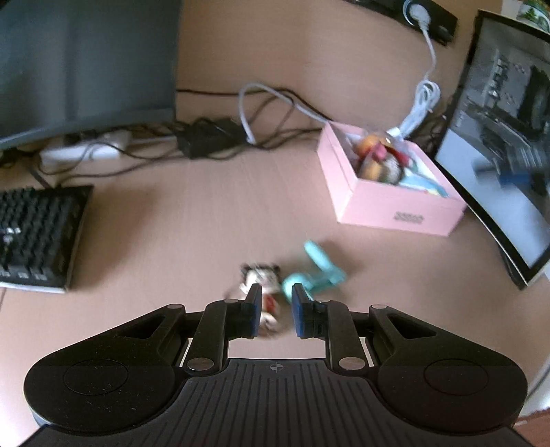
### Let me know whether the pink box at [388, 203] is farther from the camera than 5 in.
Yes.

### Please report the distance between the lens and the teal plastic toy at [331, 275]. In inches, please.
10 in.

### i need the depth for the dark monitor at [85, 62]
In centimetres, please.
Roughly 20 cm.

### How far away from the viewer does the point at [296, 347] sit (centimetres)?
20 cm from the camera.

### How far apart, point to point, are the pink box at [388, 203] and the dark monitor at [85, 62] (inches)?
They're about 17 in apart.

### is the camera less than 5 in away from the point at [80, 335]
No.

